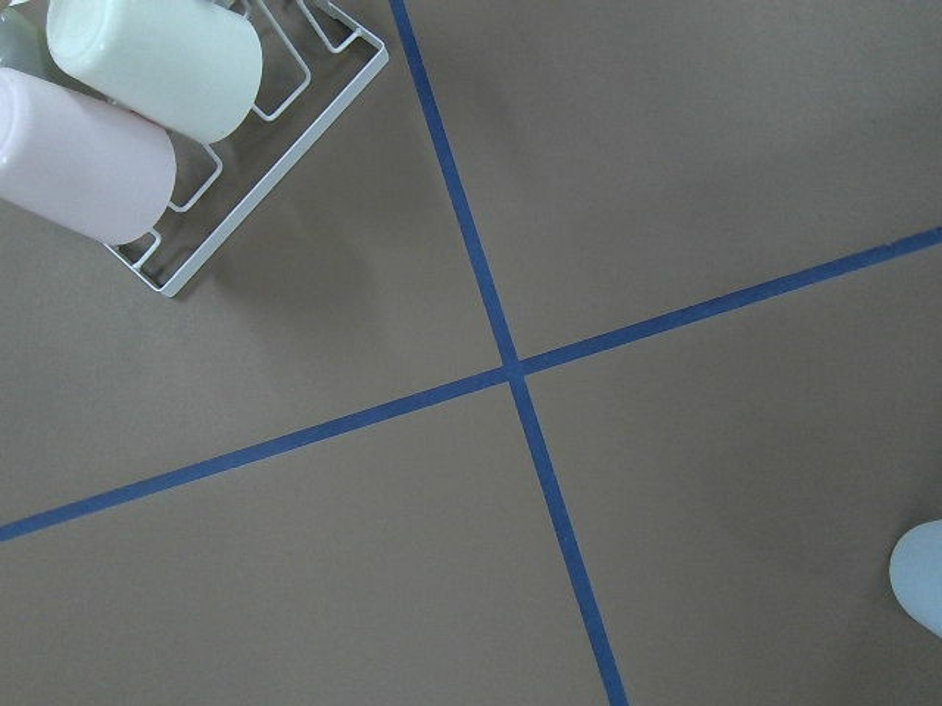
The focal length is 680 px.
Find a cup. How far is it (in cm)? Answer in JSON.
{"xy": [86, 165], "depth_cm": 33.6}
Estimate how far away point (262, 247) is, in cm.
45.8
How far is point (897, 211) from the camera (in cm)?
40.7
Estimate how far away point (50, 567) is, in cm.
43.5
